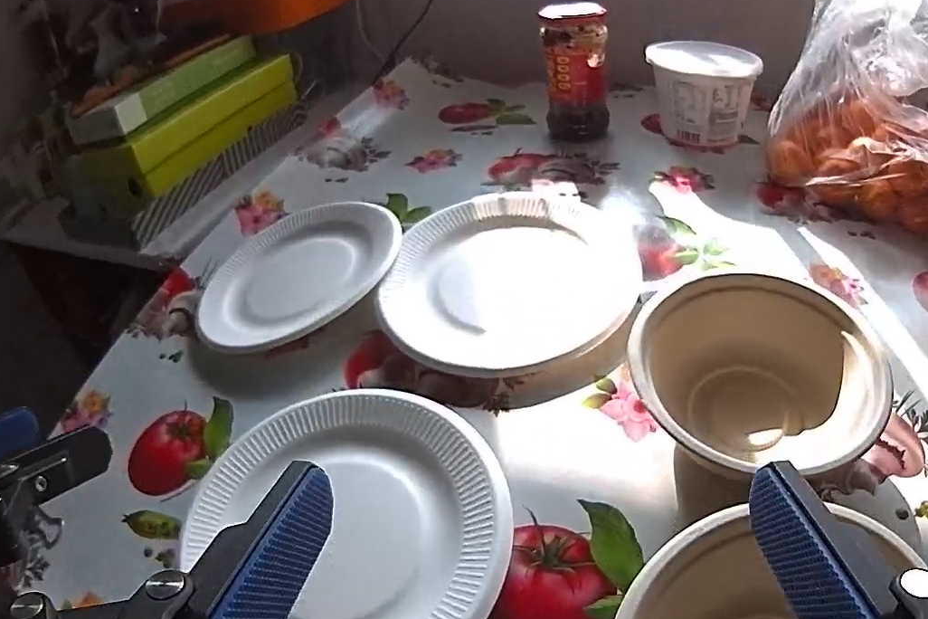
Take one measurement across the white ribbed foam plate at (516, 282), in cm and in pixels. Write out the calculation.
Real size: about 17.6 cm
Opposite edges: (379, 314), (636, 253)
Apparent size = sqrt((636 - 379)^2 + (314 - 253)^2) = 264 px
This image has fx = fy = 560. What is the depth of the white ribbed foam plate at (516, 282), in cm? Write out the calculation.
Distance = focal length * real size / apparent size = 560 * 17.6 / 264 = 37.3 cm
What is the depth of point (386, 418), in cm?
29.4
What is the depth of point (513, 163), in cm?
52.8
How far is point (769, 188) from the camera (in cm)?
46.5
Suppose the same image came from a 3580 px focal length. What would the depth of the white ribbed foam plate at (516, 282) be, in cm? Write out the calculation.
Distance = focal length * real size / apparent size = 3580 * 17.6 / 264 = 238.7 cm
